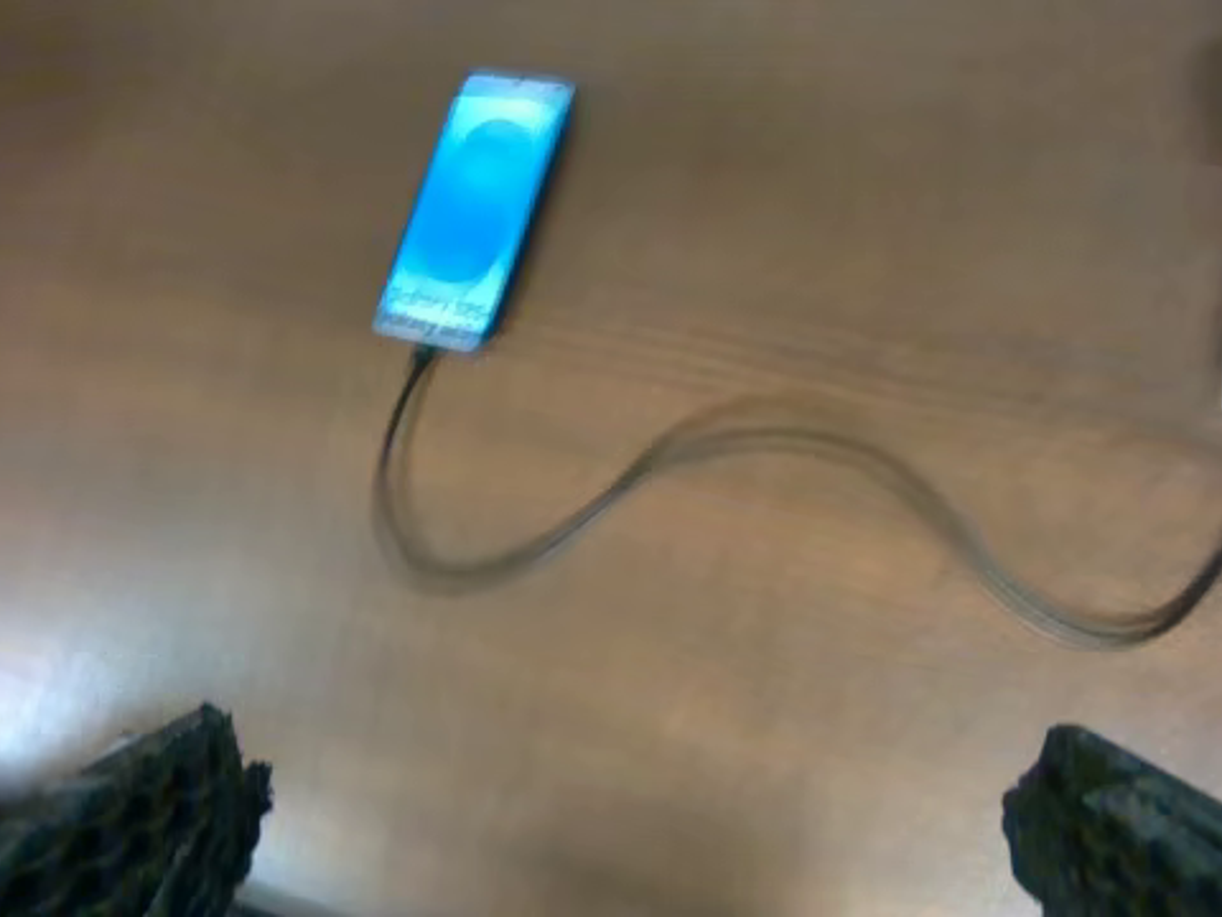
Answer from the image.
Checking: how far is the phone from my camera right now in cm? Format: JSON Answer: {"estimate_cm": 48.2}
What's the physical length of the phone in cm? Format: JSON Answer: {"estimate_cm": 17.4}
